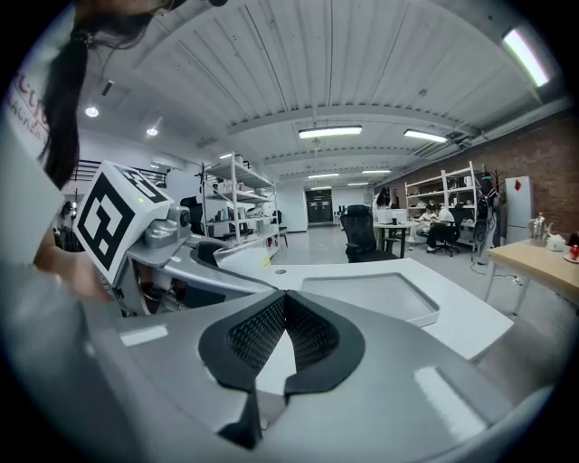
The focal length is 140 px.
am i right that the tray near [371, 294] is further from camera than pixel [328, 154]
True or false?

false

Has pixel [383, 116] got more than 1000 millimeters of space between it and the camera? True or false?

true

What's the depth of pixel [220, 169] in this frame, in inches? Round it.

approximately 69 inches

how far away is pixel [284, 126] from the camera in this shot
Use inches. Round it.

approximately 93 inches

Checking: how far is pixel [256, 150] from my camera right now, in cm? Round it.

approximately 330 centimeters

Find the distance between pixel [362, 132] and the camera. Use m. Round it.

approximately 2.54 meters

